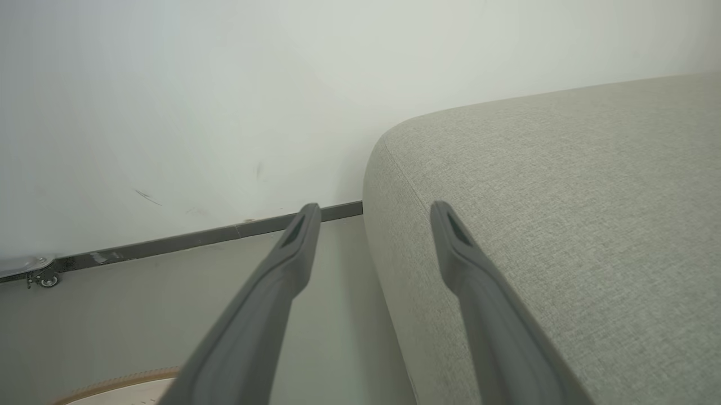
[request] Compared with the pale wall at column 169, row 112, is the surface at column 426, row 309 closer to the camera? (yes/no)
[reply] yes
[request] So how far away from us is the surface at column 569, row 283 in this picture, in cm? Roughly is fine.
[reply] roughly 19 centimetres
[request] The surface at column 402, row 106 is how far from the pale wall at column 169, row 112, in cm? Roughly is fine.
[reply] roughly 50 centimetres
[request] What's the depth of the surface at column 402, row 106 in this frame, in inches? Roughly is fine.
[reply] roughly 25 inches
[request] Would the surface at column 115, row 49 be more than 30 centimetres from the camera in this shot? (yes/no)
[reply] yes
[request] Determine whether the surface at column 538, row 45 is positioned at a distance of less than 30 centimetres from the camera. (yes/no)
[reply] no
